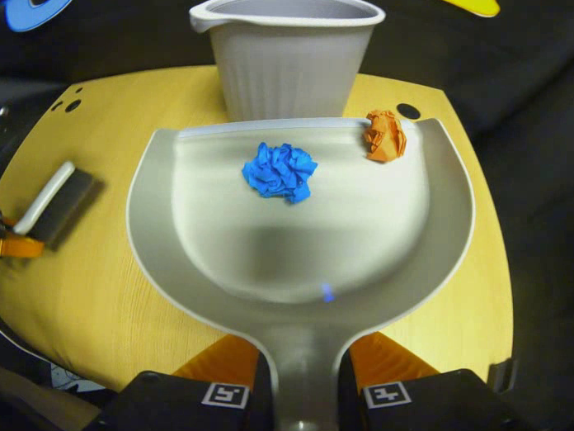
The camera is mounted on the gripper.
Measured from the camera, the point at (524,219) is 15 inches away.
The point at (369,362) lies at roughly 4 inches from the camera.
The vector from the point at (369,362) to the point at (384,248) has a length of 4 inches.
